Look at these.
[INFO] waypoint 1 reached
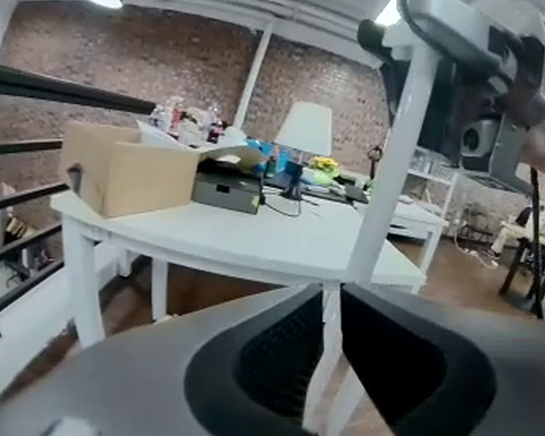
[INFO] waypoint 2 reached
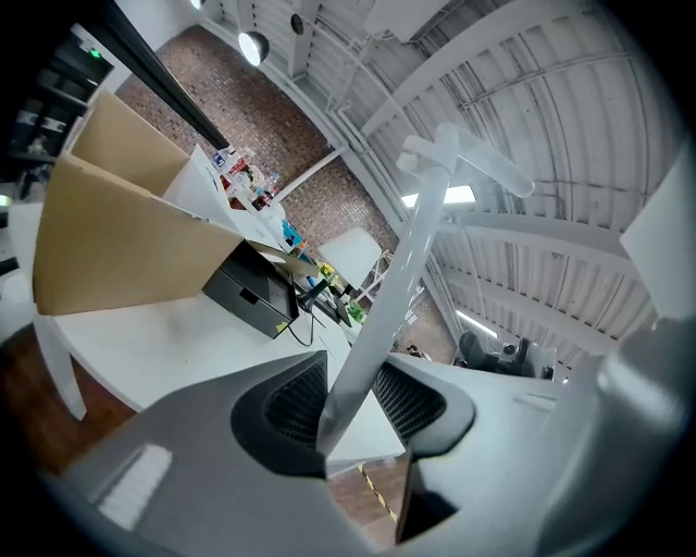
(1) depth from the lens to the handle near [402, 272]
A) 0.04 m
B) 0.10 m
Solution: B
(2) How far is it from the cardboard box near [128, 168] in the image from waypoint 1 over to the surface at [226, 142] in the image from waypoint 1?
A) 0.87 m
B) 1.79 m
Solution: A
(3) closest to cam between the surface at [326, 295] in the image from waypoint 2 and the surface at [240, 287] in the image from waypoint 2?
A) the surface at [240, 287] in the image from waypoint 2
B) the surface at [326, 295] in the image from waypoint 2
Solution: A
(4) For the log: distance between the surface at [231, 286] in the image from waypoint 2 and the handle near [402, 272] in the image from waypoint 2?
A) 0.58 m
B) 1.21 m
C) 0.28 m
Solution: C
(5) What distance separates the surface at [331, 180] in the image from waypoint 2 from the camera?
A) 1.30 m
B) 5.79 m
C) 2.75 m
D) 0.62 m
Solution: C
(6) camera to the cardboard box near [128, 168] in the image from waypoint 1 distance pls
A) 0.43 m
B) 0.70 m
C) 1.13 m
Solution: A
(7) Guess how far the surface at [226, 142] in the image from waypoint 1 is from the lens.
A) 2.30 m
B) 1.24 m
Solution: B
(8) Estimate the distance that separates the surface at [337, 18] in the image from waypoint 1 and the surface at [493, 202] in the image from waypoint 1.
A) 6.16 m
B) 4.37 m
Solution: B
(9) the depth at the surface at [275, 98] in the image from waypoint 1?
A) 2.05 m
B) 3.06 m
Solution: B
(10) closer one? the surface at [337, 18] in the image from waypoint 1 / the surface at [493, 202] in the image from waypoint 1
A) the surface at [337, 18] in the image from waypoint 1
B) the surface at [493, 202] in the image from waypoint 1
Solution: A
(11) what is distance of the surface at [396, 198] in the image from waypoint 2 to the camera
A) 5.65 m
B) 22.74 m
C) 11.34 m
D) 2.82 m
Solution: D
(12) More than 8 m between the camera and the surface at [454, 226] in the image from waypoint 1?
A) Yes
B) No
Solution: B
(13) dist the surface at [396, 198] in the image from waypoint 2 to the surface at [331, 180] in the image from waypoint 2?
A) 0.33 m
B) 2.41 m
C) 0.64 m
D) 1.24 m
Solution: D
